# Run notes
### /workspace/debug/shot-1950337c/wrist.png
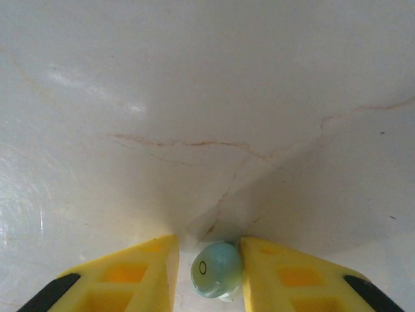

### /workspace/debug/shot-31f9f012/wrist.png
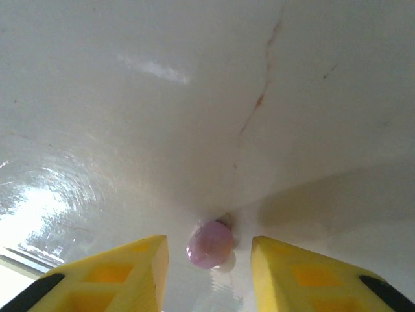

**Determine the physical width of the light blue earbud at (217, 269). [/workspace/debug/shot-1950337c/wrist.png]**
About 1.7 cm

